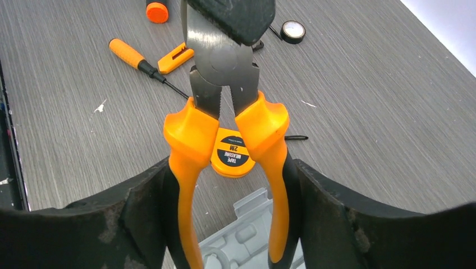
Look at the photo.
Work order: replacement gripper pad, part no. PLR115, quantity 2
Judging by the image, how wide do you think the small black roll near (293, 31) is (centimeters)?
3.9 cm
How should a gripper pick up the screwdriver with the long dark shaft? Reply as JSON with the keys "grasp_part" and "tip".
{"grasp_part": "handle", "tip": "Close the fingers across the handle and keep the shaft pointing away from people."}
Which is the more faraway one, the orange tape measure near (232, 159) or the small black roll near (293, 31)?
the small black roll
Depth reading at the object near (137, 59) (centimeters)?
33.7 cm
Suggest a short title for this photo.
Gripper Above a Tool-Strewn Table
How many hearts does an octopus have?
An octopus has three hearts.
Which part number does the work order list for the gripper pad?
PLR115
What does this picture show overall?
A robotic or hand-held gripper with orange fingers reaches over a grey surface scattered with hand tools and a grey tray.
